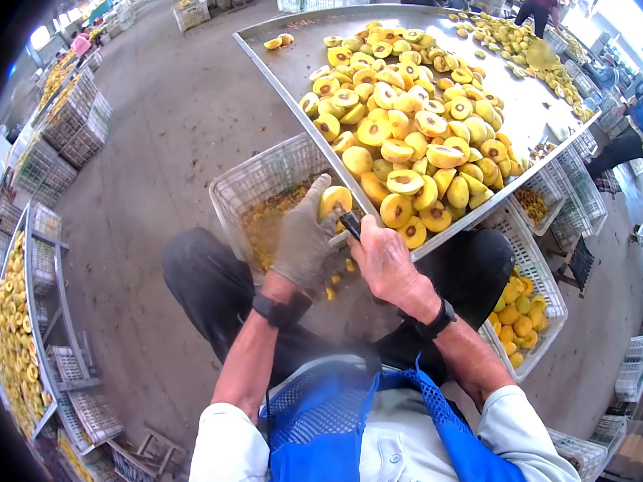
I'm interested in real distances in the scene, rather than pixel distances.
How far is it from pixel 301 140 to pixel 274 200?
0.255 meters

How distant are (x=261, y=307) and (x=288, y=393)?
0.607 ft

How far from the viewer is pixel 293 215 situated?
337 millimetres

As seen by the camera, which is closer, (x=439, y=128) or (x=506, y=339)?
(x=439, y=128)

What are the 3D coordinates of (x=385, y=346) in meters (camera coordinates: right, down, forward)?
(0.130, 0.219, 0.468)

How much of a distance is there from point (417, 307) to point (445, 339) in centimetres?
6.9

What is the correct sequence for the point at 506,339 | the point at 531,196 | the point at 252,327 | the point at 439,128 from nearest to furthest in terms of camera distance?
the point at 252,327 < the point at 439,128 < the point at 506,339 < the point at 531,196

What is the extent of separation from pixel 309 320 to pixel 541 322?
863 mm

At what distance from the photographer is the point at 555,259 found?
0.836m

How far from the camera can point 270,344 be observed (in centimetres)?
33.0

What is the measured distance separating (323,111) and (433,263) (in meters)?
0.428

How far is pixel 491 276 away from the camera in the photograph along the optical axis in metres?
0.402

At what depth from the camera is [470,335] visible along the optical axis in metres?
0.288

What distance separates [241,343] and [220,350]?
9.1 cm

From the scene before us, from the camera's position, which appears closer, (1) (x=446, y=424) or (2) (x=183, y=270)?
(1) (x=446, y=424)

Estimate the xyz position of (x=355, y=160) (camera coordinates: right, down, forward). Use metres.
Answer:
(0.067, -0.163, 0.478)

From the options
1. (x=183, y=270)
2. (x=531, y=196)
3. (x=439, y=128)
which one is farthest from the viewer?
(x=531, y=196)

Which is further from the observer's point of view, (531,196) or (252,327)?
(531,196)

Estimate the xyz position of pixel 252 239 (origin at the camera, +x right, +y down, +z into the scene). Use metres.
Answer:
(-0.231, -0.005, 0.799)

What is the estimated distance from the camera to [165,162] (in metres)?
1.046

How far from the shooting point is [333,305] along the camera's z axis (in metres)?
0.831

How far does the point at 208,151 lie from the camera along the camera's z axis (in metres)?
1.044

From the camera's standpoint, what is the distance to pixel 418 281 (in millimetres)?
318
